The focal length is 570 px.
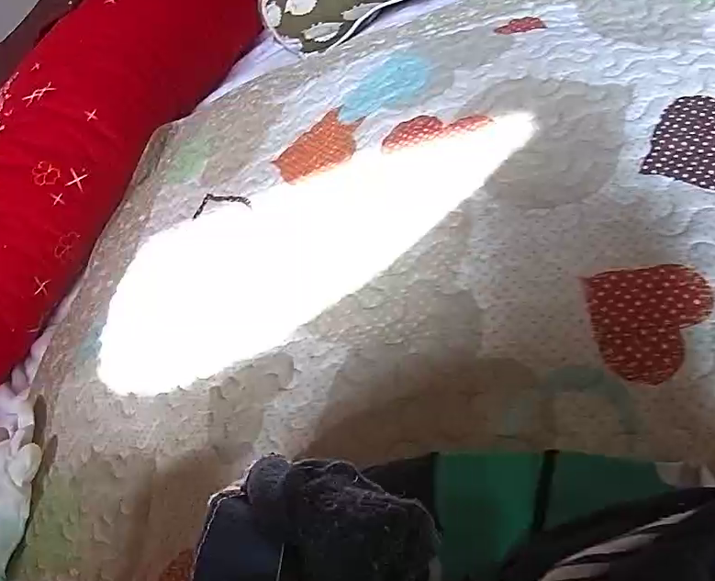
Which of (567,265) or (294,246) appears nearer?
(567,265)

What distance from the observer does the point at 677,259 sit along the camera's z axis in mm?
219

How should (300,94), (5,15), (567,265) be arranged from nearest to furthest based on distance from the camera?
1. (567,265)
2. (300,94)
3. (5,15)

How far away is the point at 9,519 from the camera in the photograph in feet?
1.146

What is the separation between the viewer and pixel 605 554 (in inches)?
5.05

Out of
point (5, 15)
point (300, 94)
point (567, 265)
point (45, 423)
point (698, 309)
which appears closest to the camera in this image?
point (698, 309)

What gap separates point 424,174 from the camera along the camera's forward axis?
344 millimetres

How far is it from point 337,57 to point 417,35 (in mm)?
96

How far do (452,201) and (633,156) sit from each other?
10.5 centimetres

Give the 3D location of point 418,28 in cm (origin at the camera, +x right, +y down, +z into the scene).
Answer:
(6.0, -25.8, 50.8)

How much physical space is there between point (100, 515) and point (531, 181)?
331 millimetres

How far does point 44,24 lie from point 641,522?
90.6 cm

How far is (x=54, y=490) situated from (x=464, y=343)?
1.051 feet

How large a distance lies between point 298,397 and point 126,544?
0.141m

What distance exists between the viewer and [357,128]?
43.0 centimetres

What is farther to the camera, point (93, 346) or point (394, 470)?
point (93, 346)

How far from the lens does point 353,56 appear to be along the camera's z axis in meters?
0.530

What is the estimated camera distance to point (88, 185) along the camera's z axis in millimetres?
586

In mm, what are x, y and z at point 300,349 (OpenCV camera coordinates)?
(-31, 32, 308)

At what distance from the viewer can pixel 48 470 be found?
14.93 inches

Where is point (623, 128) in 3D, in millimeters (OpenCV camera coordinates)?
(147, -97, 284)

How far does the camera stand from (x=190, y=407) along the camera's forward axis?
329 millimetres

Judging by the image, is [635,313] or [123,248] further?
[123,248]
